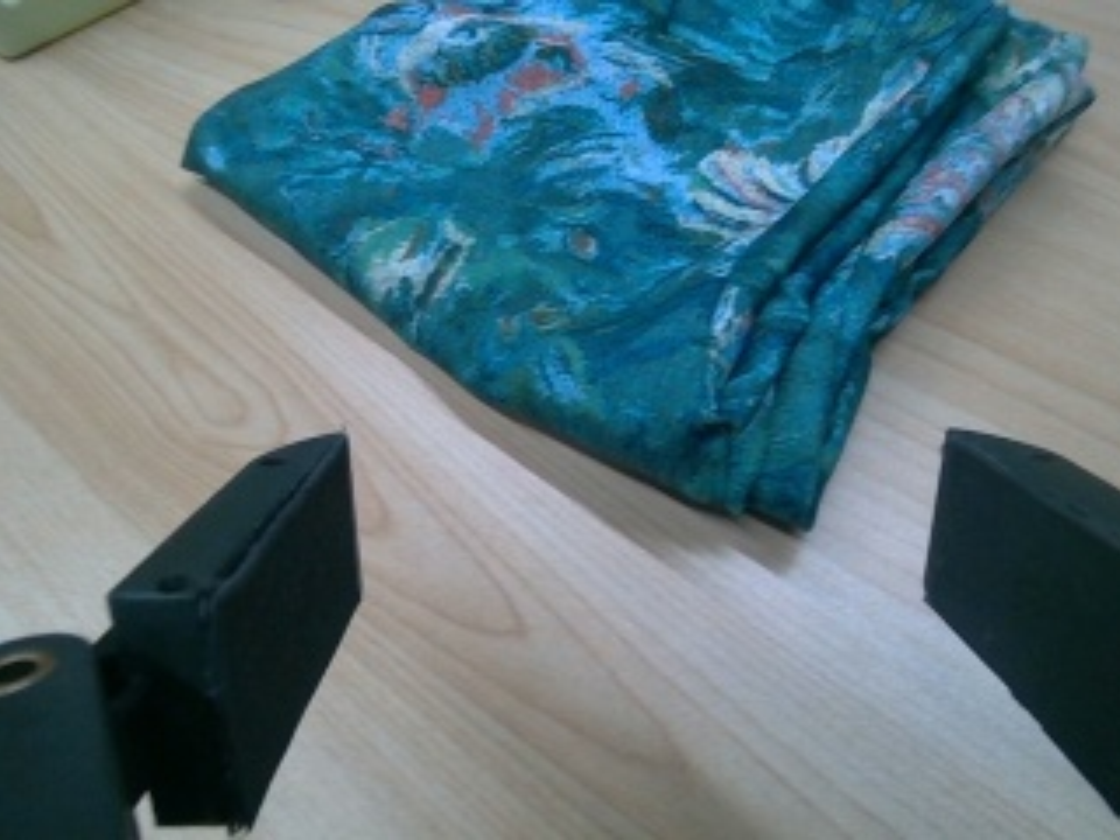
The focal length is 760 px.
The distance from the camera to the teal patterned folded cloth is 20 centimetres.
